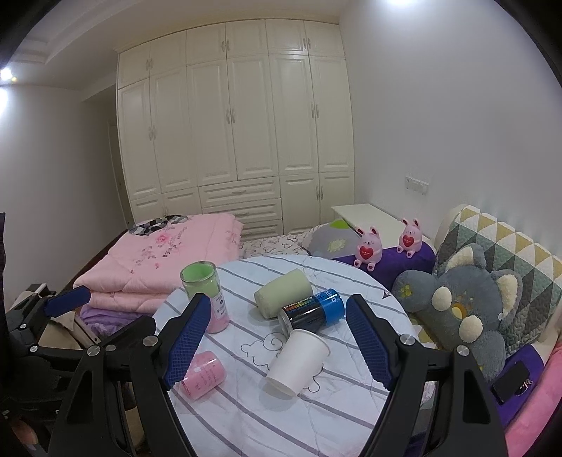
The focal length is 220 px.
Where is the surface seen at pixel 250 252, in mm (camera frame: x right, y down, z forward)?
(-199, 84, 1587)

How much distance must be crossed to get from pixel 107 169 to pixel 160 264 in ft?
9.846

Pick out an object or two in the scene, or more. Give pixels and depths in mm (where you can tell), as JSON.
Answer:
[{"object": "white paper cup", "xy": [297, 359], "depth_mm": 264}, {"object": "phone", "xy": [511, 381]}]

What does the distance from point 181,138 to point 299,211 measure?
54.32 inches

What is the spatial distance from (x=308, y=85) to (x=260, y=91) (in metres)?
0.462

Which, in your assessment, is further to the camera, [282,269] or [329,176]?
[329,176]

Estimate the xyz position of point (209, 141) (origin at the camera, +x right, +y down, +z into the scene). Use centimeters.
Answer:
(-62.3, -92.1, 177.2)

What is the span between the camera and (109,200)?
2682 mm

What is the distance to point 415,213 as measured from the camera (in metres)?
1.256

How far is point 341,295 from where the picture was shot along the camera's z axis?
455 millimetres

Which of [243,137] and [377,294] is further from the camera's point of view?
[243,137]

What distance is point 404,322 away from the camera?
1.161 ft

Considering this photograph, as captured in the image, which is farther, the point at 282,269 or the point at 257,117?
the point at 257,117

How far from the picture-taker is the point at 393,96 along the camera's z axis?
1137 mm

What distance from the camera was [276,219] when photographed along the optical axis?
2.166 metres

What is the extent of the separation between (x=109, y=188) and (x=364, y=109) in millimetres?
3694

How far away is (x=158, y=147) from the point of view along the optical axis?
5.588 ft

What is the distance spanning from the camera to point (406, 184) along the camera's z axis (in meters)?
1.292
